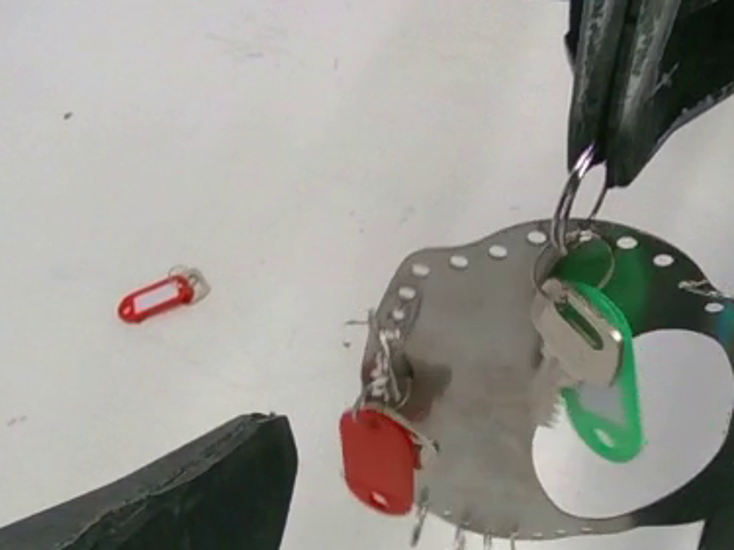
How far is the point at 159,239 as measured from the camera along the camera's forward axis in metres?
0.610

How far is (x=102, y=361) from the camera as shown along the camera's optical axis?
56.7 centimetres

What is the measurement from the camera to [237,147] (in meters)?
0.639

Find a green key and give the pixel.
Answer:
[607,396]

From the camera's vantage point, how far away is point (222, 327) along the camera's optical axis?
1.836ft

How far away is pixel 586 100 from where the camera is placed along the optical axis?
0.501ft

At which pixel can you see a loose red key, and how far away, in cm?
(155, 300), 57.9 cm

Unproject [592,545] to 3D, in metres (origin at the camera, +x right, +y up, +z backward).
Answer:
(0.118, -0.143, -0.429)

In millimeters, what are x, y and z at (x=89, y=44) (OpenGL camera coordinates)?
(-211, 180, -734)

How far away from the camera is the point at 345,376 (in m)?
0.518

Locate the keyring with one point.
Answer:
(586,339)

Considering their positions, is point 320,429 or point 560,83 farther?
point 560,83

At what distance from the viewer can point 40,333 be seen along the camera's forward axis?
23.22 inches

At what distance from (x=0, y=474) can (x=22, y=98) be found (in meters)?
0.308

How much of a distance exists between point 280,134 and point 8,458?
0.273m

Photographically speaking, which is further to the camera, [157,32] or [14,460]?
[157,32]

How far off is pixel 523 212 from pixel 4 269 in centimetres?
34.9

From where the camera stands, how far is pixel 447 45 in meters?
0.649

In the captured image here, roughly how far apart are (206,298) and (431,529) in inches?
8.53

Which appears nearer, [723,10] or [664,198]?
[723,10]
